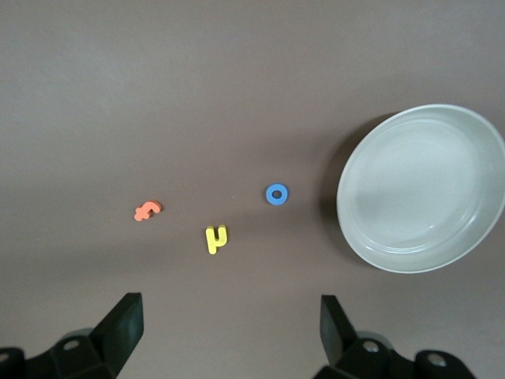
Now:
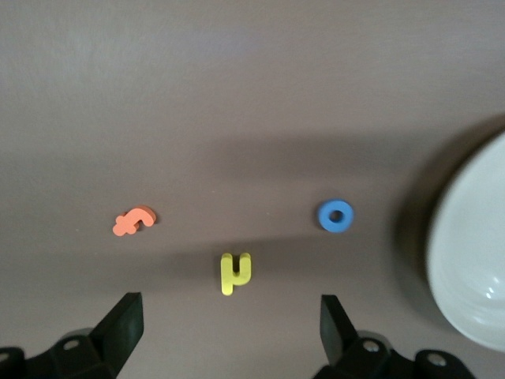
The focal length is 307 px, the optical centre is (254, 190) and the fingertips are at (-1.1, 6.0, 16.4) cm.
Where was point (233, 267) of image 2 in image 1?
[214, 235]
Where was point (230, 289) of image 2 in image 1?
[214, 249]
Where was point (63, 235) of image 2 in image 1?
[102, 224]
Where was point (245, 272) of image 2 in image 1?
[223, 237]
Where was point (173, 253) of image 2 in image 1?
[174, 230]
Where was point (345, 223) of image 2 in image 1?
[283, 198]
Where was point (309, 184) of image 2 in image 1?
[258, 173]
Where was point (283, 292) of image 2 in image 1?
[250, 249]
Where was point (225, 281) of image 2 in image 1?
[210, 244]
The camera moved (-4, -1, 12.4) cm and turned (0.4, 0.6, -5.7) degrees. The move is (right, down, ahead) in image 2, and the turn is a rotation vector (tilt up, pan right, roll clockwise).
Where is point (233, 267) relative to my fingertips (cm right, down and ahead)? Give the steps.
Same point in image 1: (214, 235)
Lens distortion: small
Without the rotation = (214, 235) rotated by (-0.4, -0.6, 5.7) degrees = (206, 233)
Parallax in y = 233 - 267 = -34 px
Pixels from centre = 233 - 190 = 43 px
Depth = (focal length * move down - pixels from centre * move ahead) / parallax = (307 * (-1) - 43 * 12.4) / (-34) = (-307 - 533.2) / (-34) = -840.2 / (-34) = 24.7 cm
Right of the camera = (x - centre x) * depth / focal length = (233 - 254) * 24.7 / 307 = -1.7 cm
Down from the camera = (y - centre y) * depth / focal length = (267 - 190) * 24.7 / 307 = 6.2 cm
Offset = (right, down, depth) - fingertips = (-1.7, 6.2, 24.7) - (-1.1, 6.0, 16.4) = (-0.6, 0.2, 8.3) cm
Would closing now pinch that exact spot? no
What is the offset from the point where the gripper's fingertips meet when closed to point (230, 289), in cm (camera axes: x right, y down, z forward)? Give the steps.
Same point in image 1: (214, 249)
Lens distortion: small
Without the rotation = (214, 249) rotated by (-0.4, -0.6, 5.7) degrees = (205, 247)
Parallax in y = 247 - 289 = -42 px
Pixels from centre = 247 - 190 = 57 px
Depth = (focal length * move down - pixels from centre * move ahead) / parallax = (307 * (-1) - 57 * 12.4) / (-42) = (-307 - 706.8) / (-42) = -1013.8 / (-42) = 24.1 cm
Right of the camera = (x - centre x) * depth / focal length = (230 - 254) * 24.1 / 307 = -1.9 cm
Down from the camera = (y - centre y) * depth / focal length = (289 - 190) * 24.1 / 307 = 7.8 cm
Offset = (right, down, depth) - fingertips = (-1.9, 7.8, 24.1) - (-1.1, 6.0, 16.4) = (-0.8, 1.8, 7.7) cm
Would closing now pinch that exact spot? no
